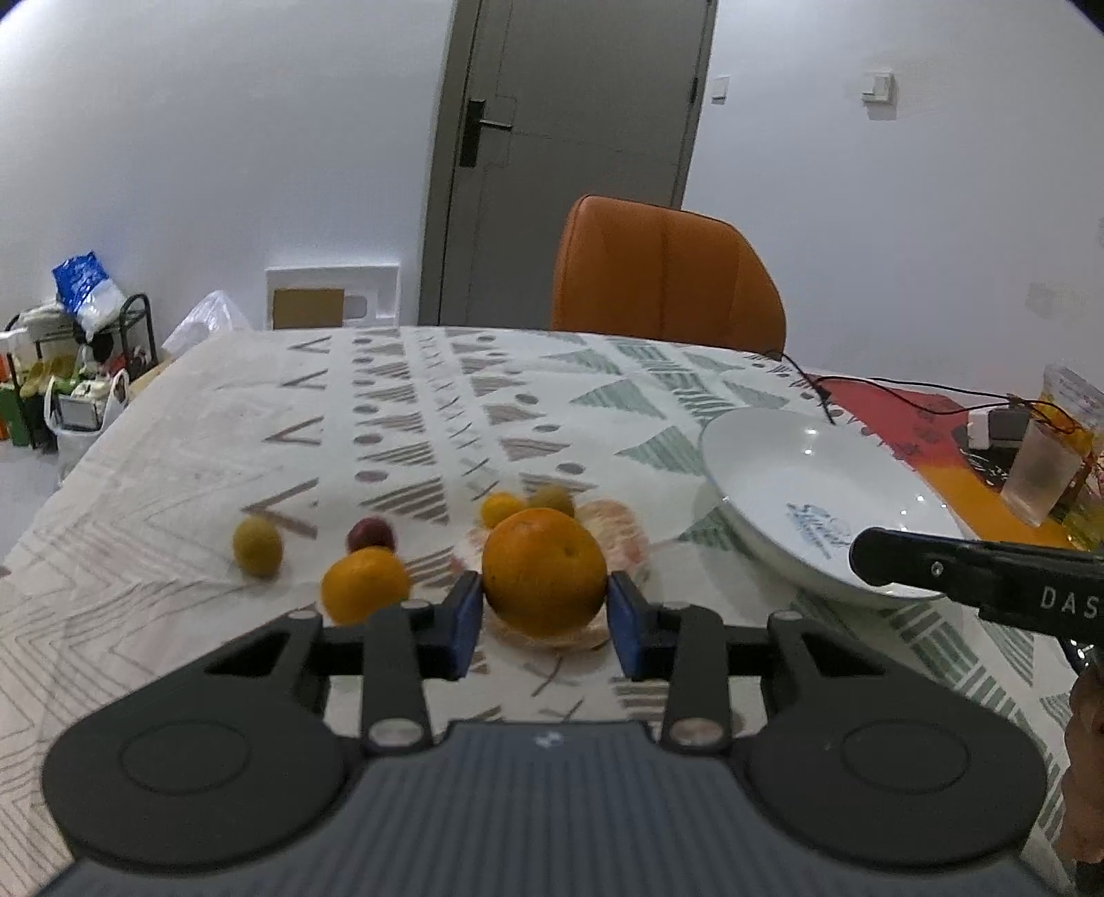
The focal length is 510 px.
What is the depth of the orange seen at [542, 562] relative to the white plate seen at [802, 484], as seen from the camera: farther or closer?
(A) farther
(B) closer
Answer: (B)
To bring the orange seen at [542, 562] to the rack seen at [136, 310], is the motion to the right or to the left in the image?
(A) right
(B) left
Answer: (B)
Taking the white plate seen at [802, 484] as the reference, is the green-yellow fruit seen at [259, 546] farther or closer from the camera's point of view?
(A) farther
(B) closer
Answer: (B)
If the rack seen at [136, 310] stays put, does the orange seen at [542, 562] need a nudge closer to the camera or farther from the camera to meet it?
(A) farther
(B) closer
Answer: (A)
Is a finger opening of 0.02 meters too small for the orange seen at [542, 562]?
(A) No
(B) Yes
Answer: (B)
Which direction in the image, down or up, should the orange seen at [542, 562] be moved toward the rack seen at [136, 310]?
(A) down
(B) up
Answer: (B)
Seen from the wrist camera, is moving the rack seen at [136, 310] toward the white plate seen at [802, 484] a move to the right or to the left?
(A) left
(B) right
Answer: (B)
Pick up or down. In the frame, which way is the rack seen at [136, 310] from the green-yellow fruit seen at [259, 546]?
(A) down
(B) up
Answer: (B)
